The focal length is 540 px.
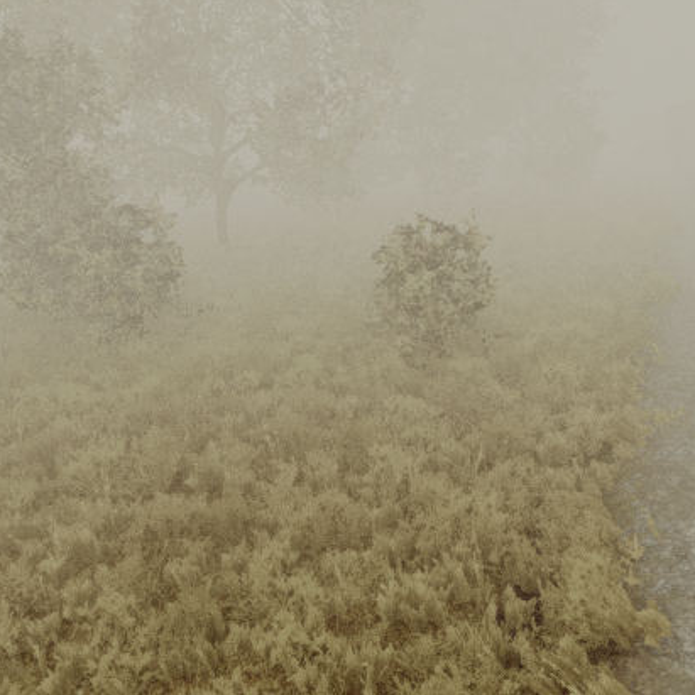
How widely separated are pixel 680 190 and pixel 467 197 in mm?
11153

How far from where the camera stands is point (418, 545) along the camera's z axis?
4.81 metres

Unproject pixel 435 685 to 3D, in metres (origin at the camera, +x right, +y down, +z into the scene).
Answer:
(0.60, 2.24, 3.72)

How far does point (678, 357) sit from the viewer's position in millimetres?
7906

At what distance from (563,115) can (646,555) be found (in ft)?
92.5

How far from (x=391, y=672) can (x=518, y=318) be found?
686cm

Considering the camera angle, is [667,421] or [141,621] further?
[667,421]

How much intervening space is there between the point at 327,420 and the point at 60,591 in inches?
143

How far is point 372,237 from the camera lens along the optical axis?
19795 mm

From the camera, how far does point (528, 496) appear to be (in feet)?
18.2

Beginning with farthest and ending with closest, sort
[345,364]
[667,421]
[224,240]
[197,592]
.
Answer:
[224,240], [345,364], [667,421], [197,592]

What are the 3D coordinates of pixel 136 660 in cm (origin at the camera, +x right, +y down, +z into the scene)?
(-157, 233, 430)

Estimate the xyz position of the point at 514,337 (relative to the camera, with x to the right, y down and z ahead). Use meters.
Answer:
(3.09, -0.21, 9.79)

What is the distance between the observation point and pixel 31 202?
1101 cm

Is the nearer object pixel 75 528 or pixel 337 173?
pixel 75 528

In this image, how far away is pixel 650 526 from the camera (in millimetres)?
4721

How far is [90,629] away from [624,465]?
544cm

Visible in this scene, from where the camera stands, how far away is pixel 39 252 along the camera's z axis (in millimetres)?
10999

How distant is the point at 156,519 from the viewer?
214 inches

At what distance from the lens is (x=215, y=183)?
59.5 ft

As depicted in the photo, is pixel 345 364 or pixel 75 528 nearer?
pixel 75 528

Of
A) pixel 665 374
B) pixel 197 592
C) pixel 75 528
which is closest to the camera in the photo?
pixel 197 592

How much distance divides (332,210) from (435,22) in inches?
404
